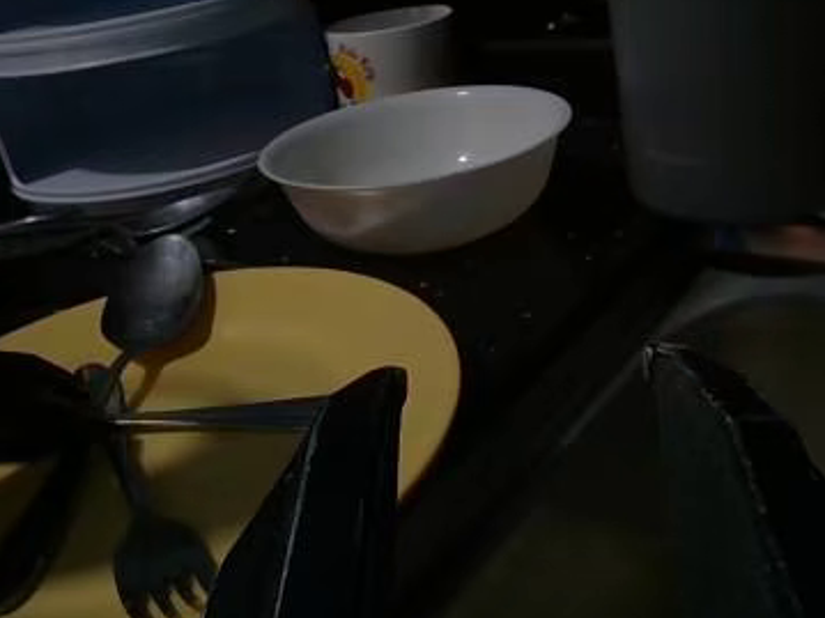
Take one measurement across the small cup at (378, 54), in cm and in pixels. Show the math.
Real size ≈ 7.4 cm
Edge pixels: (334, 63), (449, 40)
Apparent size = √((449 - 334)² + (63 - 40)²) = 117 px
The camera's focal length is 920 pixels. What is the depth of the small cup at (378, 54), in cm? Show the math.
Depth = focal length × real size / apparent size = 920 × 7.4 / 117 = 58.2 cm
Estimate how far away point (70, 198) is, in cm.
56.4
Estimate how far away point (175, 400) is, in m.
0.329
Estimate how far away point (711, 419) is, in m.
0.091
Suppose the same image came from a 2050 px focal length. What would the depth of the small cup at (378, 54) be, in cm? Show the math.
Depth = focal length × real size / apparent size = 2050 × 7.4 / 117 = 129.7 cm
